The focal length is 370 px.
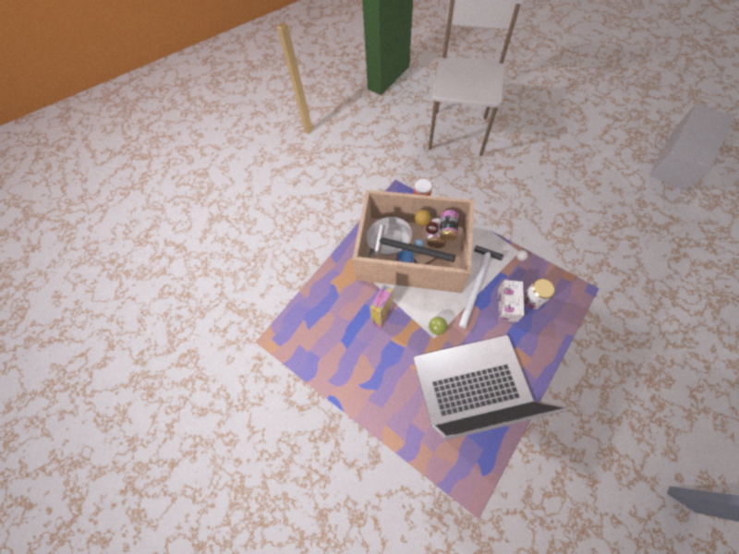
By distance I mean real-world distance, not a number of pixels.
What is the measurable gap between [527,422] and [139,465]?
1.968 meters

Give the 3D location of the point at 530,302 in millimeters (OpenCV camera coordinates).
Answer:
(569, 90, 1301)

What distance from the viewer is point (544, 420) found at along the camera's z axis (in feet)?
6.406

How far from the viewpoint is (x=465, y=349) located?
1274 mm

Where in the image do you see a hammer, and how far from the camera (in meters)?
[406, 246], 1.266 meters

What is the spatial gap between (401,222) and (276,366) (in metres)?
1.226

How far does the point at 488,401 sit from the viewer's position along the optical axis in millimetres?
1199

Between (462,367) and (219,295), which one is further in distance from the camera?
(219,295)

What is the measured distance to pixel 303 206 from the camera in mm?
2618

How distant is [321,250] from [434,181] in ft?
3.160

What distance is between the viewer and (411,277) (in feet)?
4.326

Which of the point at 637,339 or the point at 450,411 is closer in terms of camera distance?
the point at 450,411

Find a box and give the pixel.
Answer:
[511,301]

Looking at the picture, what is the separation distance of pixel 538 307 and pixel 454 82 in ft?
5.781

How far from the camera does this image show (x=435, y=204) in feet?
4.533

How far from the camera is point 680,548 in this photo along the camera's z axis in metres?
1.696

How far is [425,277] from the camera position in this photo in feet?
4.268

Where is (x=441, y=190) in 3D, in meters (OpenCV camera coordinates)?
(0.508, -0.613, 2.616)

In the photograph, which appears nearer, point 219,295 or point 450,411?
point 450,411

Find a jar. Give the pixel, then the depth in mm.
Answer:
(449, 225), 1327 mm
